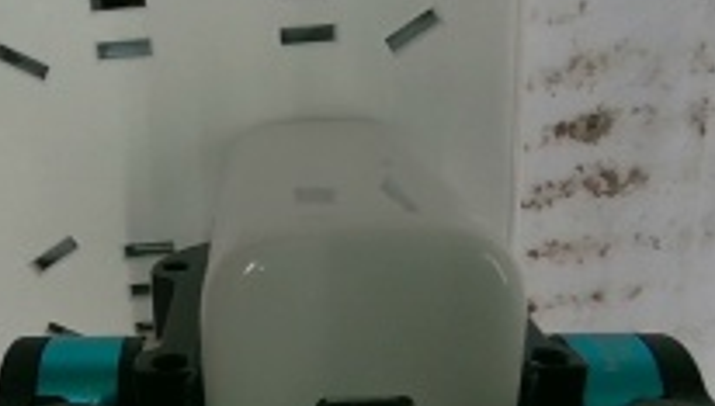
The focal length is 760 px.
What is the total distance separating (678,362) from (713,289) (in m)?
0.073

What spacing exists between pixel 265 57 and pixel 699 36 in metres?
0.081

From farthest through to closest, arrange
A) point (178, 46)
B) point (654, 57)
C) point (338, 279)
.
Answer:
point (654, 57)
point (178, 46)
point (338, 279)

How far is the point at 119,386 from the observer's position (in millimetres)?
80

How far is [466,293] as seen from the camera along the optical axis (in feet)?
0.240

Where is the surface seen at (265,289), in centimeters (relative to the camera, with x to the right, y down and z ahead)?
(-0.9, 0.8, 7.0)

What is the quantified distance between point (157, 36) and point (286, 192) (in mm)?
40

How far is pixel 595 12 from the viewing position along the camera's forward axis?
13.9 centimetres

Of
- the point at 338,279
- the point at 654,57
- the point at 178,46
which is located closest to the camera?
the point at 338,279

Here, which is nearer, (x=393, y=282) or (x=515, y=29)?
(x=393, y=282)

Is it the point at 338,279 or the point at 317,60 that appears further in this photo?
the point at 317,60

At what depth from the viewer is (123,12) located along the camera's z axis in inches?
3.96

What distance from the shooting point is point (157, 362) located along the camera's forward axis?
7.8 centimetres

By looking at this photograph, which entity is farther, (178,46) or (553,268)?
(553,268)

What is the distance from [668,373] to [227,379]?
51 mm

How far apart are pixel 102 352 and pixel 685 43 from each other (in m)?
0.113

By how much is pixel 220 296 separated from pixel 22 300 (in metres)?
0.055

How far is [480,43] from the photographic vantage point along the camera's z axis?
0.357ft

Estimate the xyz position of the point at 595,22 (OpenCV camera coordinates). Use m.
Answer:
(0.040, -0.031, 0.139)

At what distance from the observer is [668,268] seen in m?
0.155

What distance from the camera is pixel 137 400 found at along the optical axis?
0.076 meters

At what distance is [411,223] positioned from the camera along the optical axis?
0.234 feet

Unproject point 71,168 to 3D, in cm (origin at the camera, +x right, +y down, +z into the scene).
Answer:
(-4.1, -0.5, 10.5)
